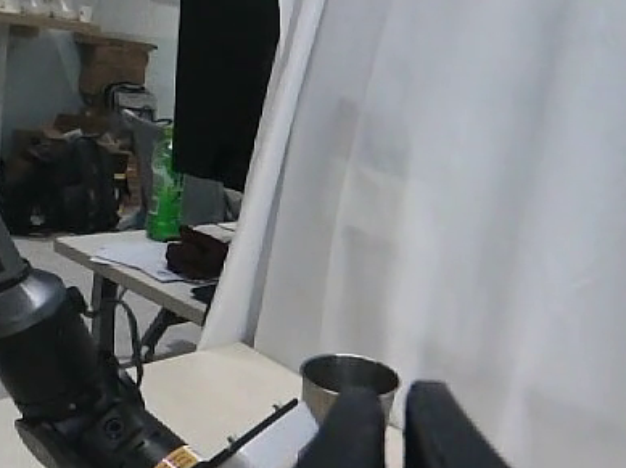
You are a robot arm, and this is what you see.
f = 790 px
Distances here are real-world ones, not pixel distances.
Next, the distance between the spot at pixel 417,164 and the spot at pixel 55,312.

487 mm.

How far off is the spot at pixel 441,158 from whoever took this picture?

847 mm.

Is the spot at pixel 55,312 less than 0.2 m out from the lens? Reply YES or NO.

NO.

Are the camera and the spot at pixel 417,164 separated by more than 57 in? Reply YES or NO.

NO.

